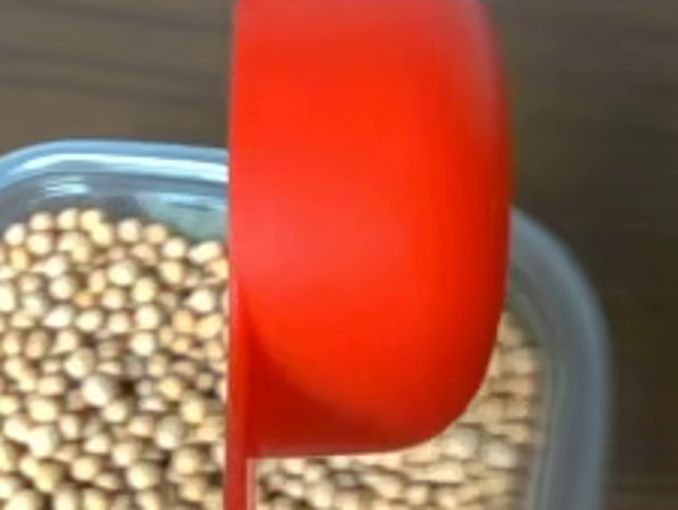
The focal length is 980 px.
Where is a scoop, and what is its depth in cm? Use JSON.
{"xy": [369, 95], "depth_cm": 9.9}
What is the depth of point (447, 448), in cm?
22.1
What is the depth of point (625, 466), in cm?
25.8
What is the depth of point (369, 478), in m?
0.23
